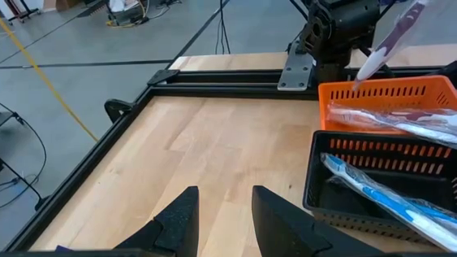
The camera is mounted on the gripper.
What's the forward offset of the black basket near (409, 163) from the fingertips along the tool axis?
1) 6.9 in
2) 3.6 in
1)
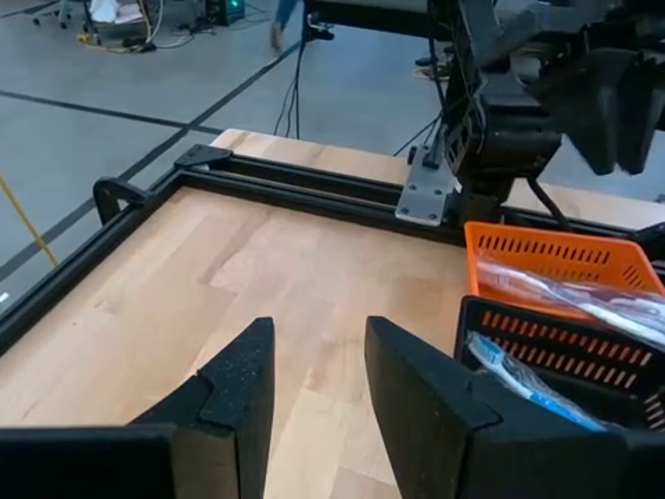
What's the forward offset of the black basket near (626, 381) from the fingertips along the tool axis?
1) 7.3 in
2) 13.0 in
1)
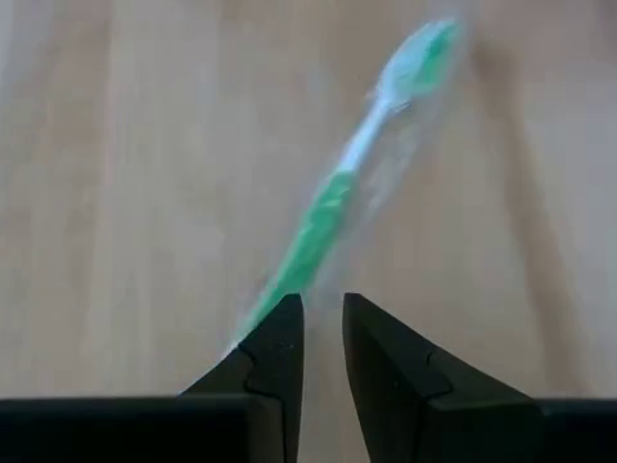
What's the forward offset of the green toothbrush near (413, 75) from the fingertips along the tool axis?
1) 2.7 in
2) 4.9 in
1)
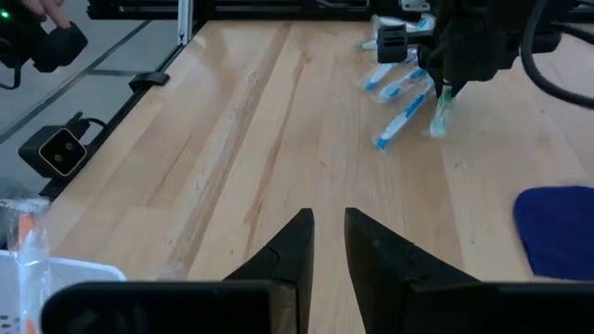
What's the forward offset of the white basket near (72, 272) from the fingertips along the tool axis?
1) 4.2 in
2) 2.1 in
2)
